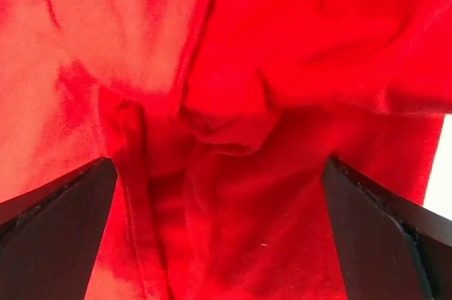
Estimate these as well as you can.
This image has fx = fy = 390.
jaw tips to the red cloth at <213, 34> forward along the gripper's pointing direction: 25 millimetres
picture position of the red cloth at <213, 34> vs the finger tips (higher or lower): higher
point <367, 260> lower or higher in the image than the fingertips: lower
